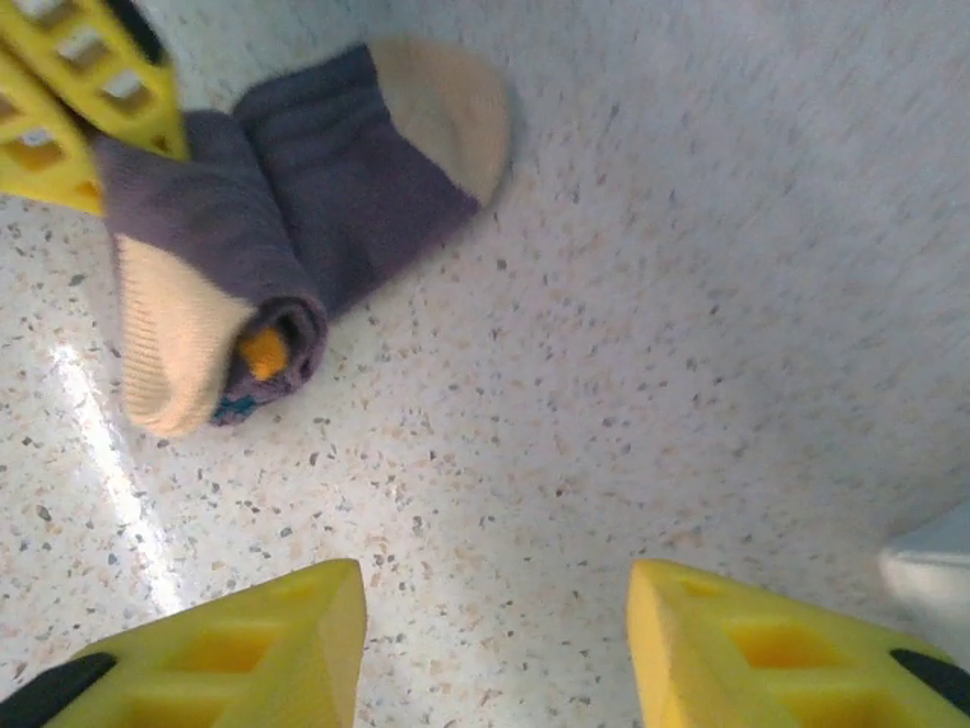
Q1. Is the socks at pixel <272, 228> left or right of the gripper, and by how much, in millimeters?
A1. 56 mm left

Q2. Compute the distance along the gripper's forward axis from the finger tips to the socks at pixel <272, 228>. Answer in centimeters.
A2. 8 cm

